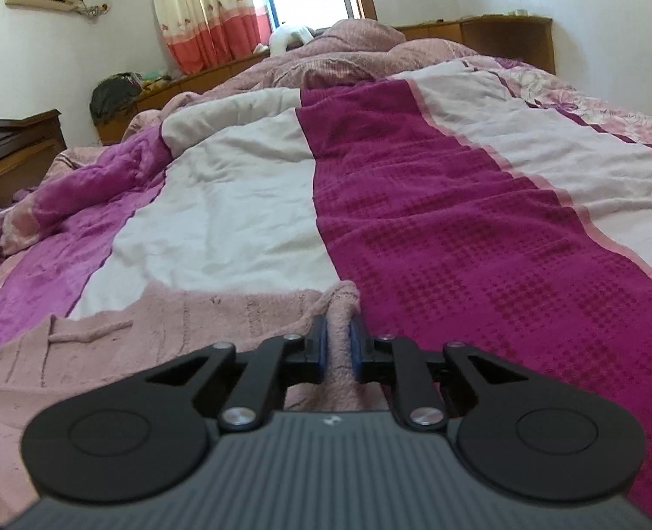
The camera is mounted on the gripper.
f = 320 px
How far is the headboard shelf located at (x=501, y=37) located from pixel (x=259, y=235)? 216.7 cm.
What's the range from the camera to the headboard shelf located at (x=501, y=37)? 142.6 cm.
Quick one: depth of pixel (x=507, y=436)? 4.7 cm.
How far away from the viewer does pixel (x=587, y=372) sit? 10.0 cm.
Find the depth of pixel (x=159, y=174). 54.7 cm.
